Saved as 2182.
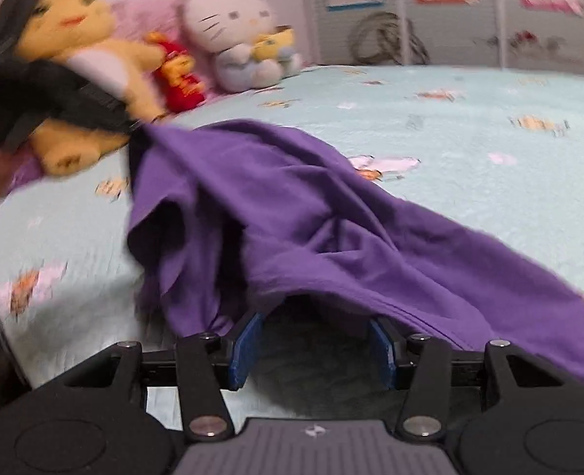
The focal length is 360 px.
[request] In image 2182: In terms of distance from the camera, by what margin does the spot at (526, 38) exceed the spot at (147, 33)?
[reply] That's about 18.2 inches.
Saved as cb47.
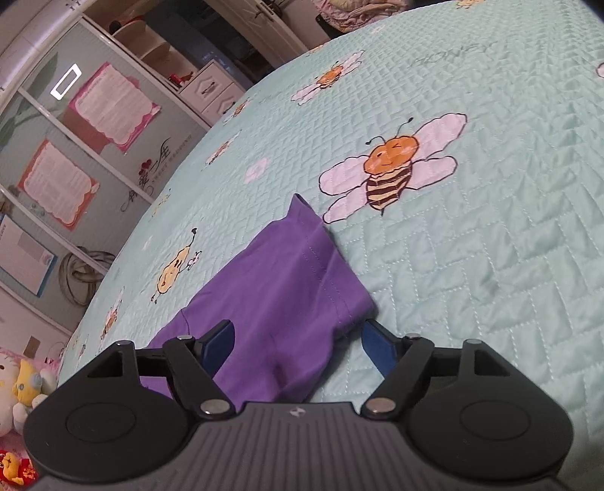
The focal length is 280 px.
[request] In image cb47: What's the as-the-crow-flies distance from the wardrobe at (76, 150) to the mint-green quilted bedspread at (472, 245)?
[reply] The distance is about 89.2 inches.
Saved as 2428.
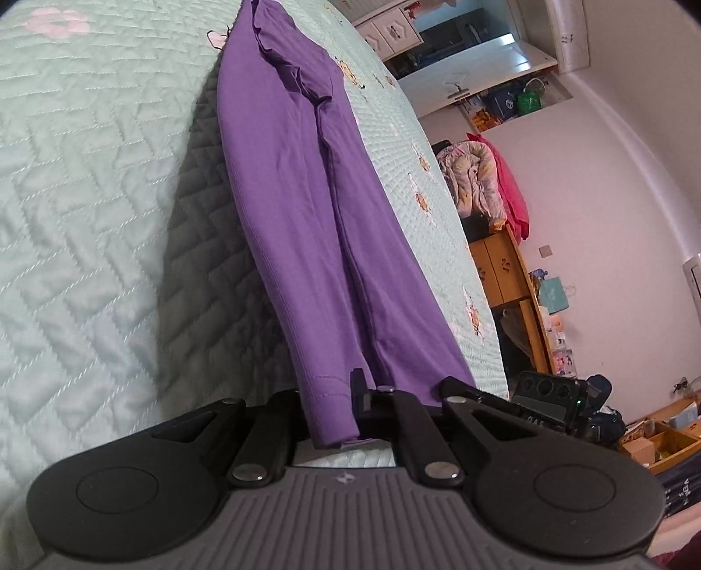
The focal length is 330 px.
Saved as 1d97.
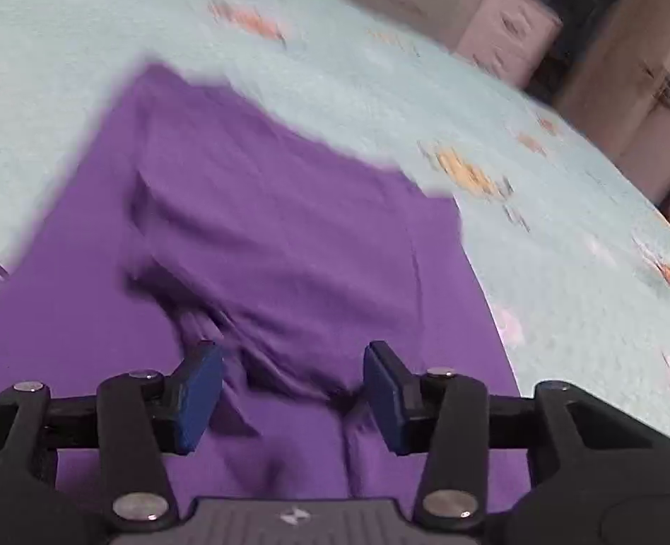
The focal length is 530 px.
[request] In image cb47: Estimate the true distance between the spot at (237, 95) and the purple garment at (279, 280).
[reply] Somewhere around 85.1 inches.
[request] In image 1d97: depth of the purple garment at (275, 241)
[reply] Close to 10.1 inches.
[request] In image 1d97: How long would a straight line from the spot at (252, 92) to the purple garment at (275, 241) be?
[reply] It comes to 8.9 inches.
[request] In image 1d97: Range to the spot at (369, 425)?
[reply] Estimated at 8.1 inches.
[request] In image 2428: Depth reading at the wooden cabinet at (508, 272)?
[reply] Roughly 65.5 inches from the viewpoint.
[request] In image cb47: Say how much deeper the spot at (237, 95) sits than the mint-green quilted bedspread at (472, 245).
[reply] Around 69.3 inches, I think.
